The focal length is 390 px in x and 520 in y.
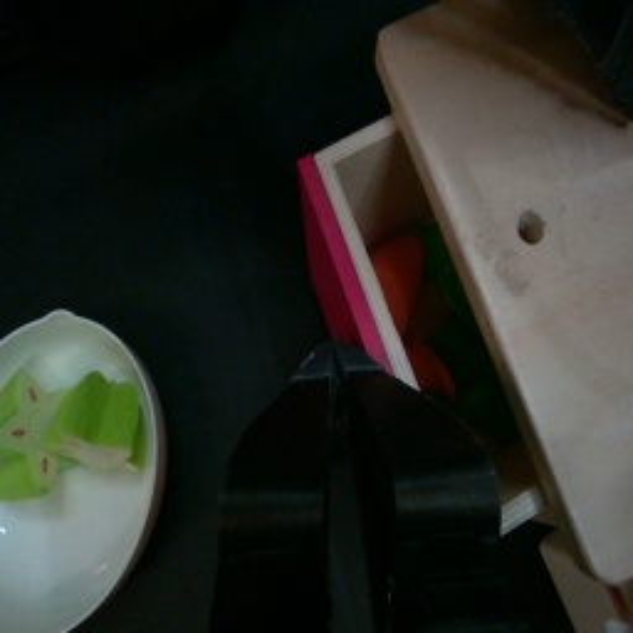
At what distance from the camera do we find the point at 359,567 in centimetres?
19.7

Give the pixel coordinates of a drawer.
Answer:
(396, 273)

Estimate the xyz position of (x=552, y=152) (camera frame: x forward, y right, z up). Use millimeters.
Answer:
(125, 76, 39)

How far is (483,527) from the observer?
7.1cm

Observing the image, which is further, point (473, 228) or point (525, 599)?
point (525, 599)

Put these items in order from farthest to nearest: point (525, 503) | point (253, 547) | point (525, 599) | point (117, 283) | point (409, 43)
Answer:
point (117, 283) > point (525, 599) > point (409, 43) > point (525, 503) > point (253, 547)

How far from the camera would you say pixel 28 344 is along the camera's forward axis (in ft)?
0.68

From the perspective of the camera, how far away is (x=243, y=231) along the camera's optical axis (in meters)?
0.24

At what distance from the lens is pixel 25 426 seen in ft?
0.62

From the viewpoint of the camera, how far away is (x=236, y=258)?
239mm

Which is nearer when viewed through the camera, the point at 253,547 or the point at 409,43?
the point at 253,547

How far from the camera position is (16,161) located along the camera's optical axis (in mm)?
261

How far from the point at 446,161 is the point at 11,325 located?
256mm

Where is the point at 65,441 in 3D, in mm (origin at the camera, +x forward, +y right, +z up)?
(182, -120, -45)

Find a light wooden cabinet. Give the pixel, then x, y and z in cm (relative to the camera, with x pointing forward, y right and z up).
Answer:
(532, 189), at (12.2, 6.8, 3.0)

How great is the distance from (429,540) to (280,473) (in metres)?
0.03

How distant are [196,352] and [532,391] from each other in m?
0.18

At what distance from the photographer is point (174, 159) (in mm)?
257

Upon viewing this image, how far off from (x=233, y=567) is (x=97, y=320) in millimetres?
204
